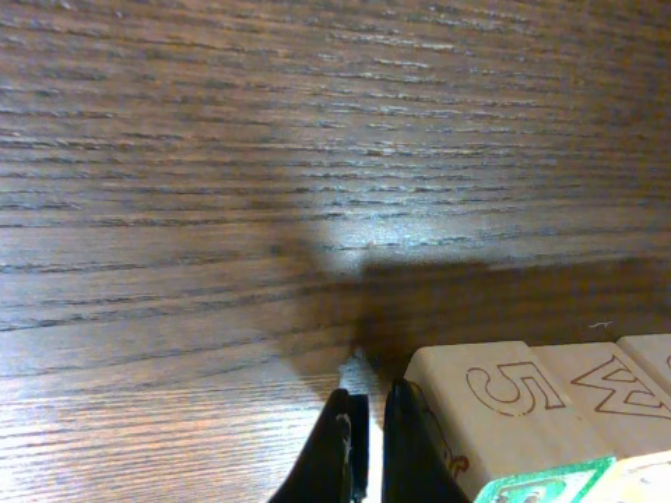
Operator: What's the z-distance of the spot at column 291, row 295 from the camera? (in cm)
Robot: 8.0
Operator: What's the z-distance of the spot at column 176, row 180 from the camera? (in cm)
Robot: 6.4
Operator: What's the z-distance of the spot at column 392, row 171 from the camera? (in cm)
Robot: 7.2
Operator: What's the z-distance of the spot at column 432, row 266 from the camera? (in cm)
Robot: 8.5
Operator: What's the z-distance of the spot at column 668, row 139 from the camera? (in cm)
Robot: 8.3
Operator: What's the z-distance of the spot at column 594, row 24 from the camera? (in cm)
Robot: 6.6
